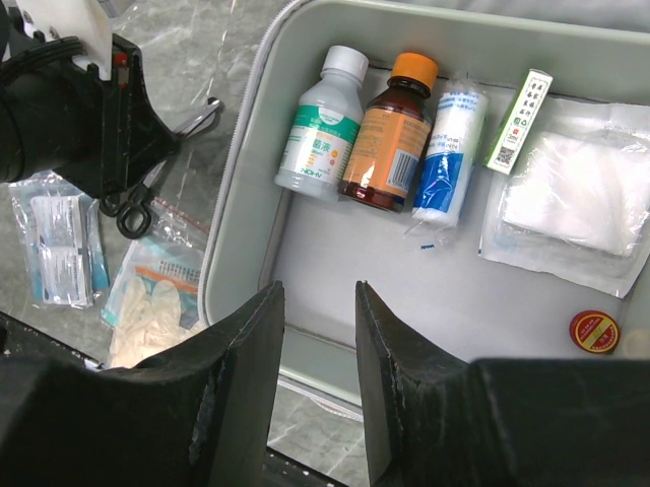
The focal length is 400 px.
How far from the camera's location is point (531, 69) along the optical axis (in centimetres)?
21.7

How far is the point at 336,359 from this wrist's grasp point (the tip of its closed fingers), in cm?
12.9

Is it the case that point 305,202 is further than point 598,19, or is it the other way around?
point 305,202

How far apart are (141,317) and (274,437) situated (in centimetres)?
15.3

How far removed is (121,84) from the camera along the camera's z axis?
0.723 ft

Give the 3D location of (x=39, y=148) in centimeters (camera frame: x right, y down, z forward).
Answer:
(-15.4, -4.9, 20.6)

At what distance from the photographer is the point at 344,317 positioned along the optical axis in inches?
11.50

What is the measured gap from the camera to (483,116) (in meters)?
0.24

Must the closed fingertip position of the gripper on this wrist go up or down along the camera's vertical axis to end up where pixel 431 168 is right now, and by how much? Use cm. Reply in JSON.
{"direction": "up", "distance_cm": 6.4}

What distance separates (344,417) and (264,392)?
0.692 ft

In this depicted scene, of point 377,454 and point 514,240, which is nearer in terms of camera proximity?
point 377,454

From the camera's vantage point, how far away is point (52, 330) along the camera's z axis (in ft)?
1.26

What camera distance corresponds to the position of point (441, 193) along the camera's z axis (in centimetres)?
24.4

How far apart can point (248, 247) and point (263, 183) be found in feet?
0.14

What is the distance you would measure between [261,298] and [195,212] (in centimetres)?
24.1

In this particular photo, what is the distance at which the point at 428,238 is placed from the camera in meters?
0.28

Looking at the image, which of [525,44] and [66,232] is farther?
[66,232]

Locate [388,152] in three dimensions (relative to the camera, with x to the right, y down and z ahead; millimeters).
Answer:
(34, -54, 244)

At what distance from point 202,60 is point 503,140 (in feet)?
0.84

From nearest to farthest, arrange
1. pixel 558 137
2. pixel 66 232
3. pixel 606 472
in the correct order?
pixel 606 472 < pixel 558 137 < pixel 66 232

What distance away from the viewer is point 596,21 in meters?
0.19

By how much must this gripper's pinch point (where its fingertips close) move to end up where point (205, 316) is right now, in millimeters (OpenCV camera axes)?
(-71, 26, 90)

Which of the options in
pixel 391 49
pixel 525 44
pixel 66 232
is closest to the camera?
pixel 525 44

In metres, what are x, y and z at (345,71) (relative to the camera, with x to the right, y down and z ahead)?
(0.008, -0.111, 0.260)

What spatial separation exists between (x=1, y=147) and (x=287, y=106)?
0.505 ft

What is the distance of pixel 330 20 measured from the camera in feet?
0.79

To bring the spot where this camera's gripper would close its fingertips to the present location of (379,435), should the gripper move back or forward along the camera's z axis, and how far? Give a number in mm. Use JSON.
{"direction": "back", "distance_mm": 76}
